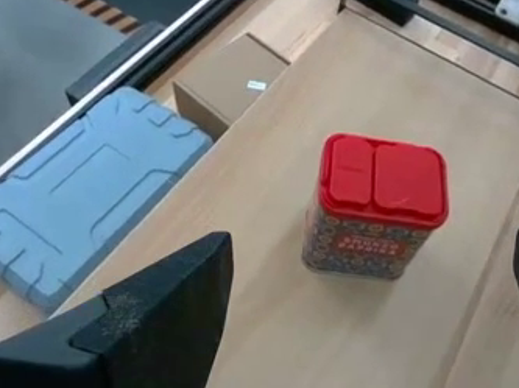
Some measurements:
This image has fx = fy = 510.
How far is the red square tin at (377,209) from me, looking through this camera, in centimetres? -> 24.7 centimetres.
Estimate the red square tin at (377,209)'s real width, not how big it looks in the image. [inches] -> 2.6 inches.
